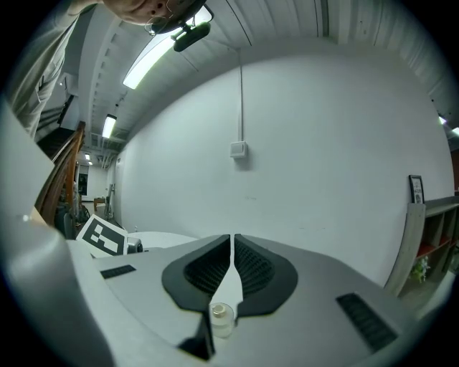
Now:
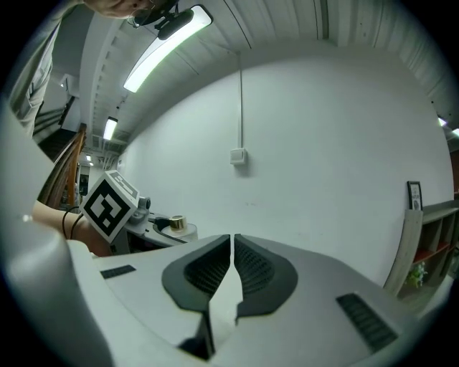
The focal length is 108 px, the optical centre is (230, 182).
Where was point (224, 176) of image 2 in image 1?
[223, 171]
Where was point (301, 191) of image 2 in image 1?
[303, 184]
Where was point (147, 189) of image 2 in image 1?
[146, 186]
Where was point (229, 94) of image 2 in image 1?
[228, 89]
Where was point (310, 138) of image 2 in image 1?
[310, 131]
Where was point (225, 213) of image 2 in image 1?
[225, 209]
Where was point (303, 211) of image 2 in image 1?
[305, 205]
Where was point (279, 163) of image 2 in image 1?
[280, 157]
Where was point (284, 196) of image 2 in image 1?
[285, 189]
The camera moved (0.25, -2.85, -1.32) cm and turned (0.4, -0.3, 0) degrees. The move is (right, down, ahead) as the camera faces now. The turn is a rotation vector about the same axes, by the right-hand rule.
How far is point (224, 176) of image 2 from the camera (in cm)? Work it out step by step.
Match in image 1: (223, 171)
Lens distortion: small
With the camera's turn undone = (223, 171) rotated by (-0.4, 0.3, 0) degrees = (224, 172)
Disparity in y = 172 - 176 = -4 px, too small to triangulate
Depth ≈ 65.6 cm
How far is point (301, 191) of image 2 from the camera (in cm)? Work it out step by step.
Match in image 1: (303, 184)
Lens distortion: too large to triangulate
Depth ≈ 45.8 cm
